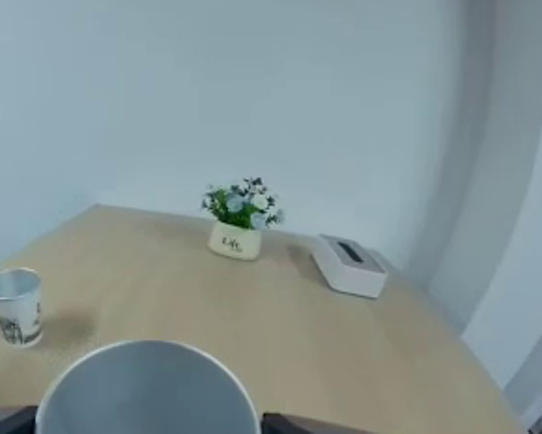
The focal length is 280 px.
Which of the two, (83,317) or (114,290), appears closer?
(83,317)

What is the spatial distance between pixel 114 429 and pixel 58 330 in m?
0.315

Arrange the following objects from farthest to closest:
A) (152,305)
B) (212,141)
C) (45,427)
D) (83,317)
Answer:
1. (212,141)
2. (152,305)
3. (83,317)
4. (45,427)

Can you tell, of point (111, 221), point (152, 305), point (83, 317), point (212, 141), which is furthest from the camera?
point (212, 141)

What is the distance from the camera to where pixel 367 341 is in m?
0.486

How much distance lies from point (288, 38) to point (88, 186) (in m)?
0.774

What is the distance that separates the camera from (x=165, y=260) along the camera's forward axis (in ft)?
1.865

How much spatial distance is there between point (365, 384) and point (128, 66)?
958 mm

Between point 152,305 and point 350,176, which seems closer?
point 152,305

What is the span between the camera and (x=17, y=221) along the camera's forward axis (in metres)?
0.816

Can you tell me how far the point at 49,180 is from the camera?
2.630 feet

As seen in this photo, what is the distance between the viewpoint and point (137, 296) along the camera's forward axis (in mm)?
417

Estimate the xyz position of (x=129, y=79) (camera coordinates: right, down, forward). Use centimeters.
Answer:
(-38.5, -43.8, 76.8)

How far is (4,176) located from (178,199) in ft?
2.315

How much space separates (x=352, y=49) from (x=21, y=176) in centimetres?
117.4

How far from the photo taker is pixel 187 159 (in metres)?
0.862

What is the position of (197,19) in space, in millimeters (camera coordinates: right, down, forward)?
(-161, -575, 755)

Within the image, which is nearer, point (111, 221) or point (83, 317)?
point (83, 317)

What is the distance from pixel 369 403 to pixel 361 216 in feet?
2.270

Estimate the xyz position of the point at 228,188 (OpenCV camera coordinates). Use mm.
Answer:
(-88, -64, 630)

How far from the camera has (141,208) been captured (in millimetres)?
882

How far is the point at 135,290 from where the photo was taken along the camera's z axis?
432mm

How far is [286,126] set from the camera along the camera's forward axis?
0.874 m
